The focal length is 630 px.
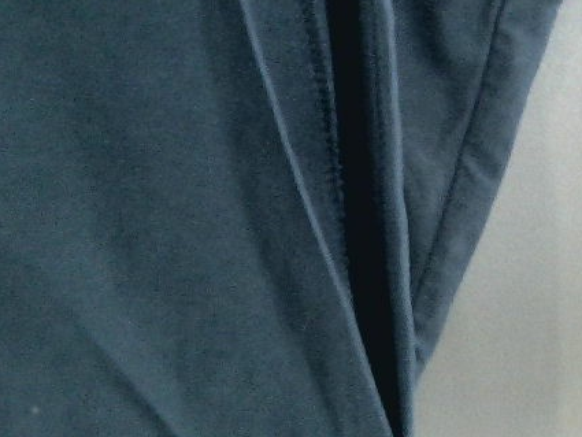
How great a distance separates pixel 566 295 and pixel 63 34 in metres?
0.161

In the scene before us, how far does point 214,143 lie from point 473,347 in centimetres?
9.6

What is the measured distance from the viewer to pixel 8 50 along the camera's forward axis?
0.570 ft

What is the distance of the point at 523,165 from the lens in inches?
7.33

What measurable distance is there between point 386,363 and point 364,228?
36 millimetres

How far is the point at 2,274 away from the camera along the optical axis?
0.170 meters

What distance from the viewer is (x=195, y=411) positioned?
0.168 meters

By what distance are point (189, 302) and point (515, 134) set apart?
0.105m

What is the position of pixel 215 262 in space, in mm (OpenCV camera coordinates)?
(-20, 12, 169)

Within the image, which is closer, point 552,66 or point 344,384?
point 344,384

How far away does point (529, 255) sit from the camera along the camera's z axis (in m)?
0.186

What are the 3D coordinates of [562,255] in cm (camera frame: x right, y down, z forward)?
(8.2, 1.1, 18.7)

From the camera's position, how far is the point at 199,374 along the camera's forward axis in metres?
0.168

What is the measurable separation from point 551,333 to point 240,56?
0.122 m

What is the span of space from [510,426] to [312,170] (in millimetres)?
98

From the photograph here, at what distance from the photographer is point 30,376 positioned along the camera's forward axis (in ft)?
0.555

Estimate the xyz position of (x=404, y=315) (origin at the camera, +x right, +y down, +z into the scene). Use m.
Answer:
(0.030, 0.026, 0.165)

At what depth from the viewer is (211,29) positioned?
0.174 metres

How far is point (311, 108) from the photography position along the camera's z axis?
0.170 metres
